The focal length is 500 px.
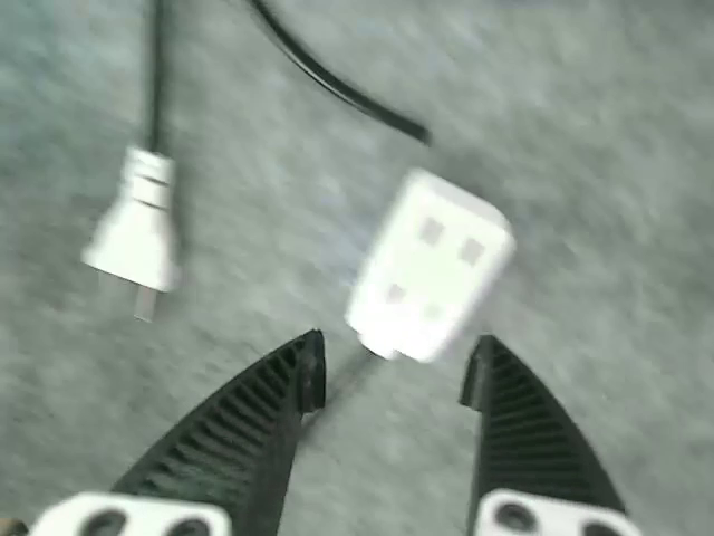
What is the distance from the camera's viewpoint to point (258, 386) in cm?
10.5

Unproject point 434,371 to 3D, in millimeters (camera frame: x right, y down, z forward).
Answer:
(23, 36, 175)

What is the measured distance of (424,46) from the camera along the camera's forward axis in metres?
0.14

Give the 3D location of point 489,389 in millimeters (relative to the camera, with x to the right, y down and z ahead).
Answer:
(26, 26, 109)

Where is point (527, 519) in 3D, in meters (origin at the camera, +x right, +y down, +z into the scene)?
(0.024, 0.037, 0.075)

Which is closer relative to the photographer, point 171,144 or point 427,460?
point 171,144

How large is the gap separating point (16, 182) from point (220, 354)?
0.08 metres

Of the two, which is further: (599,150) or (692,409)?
(692,409)

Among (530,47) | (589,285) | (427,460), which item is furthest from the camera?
(427,460)

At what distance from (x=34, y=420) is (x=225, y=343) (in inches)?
3.24

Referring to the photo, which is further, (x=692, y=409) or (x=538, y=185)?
(x=692, y=409)

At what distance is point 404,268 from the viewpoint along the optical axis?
0.467ft

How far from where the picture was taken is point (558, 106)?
0.478ft

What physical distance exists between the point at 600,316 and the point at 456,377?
0.169ft

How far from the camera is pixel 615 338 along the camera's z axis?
16.8 centimetres

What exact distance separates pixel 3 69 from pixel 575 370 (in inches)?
7.98

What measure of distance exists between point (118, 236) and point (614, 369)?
0.17 meters

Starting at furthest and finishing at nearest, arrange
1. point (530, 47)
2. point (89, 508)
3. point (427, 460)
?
point (427, 460), point (530, 47), point (89, 508)

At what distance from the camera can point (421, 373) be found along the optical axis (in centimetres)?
17.5

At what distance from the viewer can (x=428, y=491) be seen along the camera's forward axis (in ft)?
0.63

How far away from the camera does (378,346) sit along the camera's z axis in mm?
162

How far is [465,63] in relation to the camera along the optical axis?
14.3cm

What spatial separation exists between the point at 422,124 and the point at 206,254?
0.261 feet
